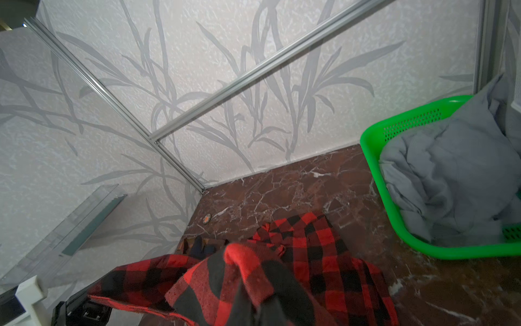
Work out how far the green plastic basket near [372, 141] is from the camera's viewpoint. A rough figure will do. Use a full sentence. The distance from the camera to the green plastic basket near [372, 141] is 55 centimetres.
